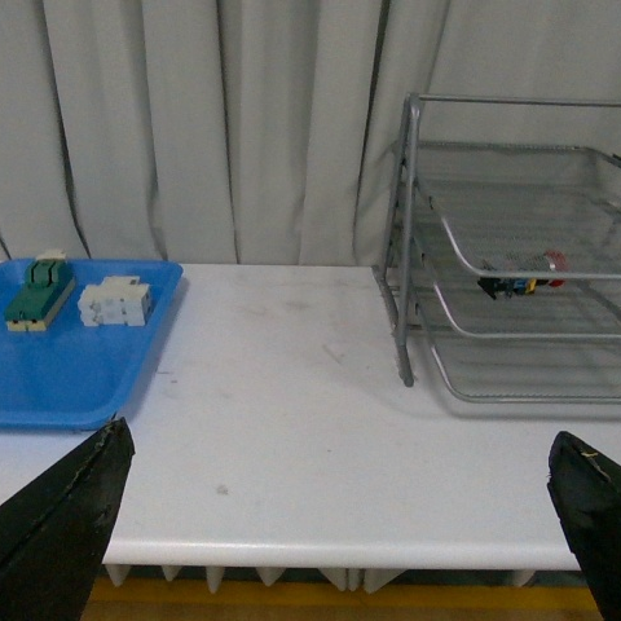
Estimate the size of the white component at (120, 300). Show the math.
Actual span ~ 8.0 cm
Endpoints: (79, 302), (149, 300)
Apparent span = sqrt((149 - 79)**2 + (302 - 300)**2) = 70 px
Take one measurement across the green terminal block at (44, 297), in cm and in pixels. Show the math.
Actual span ~ 5.4 cm
Endpoints: (23, 284), (60, 307)
Apparent span = sqrt((60 - 23)**2 + (307 - 284)**2) = 44 px
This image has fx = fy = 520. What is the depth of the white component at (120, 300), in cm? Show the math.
Distance = focal length * actual span / apparent span = 520 * 8.0 / 70 = 59.4 cm
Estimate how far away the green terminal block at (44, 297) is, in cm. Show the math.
Distance = focal length * actual span / apparent span = 520 * 5.4 / 44 = 63.8 cm
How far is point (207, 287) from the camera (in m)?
0.703
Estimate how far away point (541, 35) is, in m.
0.584
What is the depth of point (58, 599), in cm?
7.7
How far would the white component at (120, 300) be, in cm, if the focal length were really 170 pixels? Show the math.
Distance = focal length * actual span / apparent span = 170 * 8.0 / 70 = 19.4 cm
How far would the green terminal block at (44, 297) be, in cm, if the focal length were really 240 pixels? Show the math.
Distance = focal length * actual span / apparent span = 240 * 5.4 / 44 = 29.5 cm
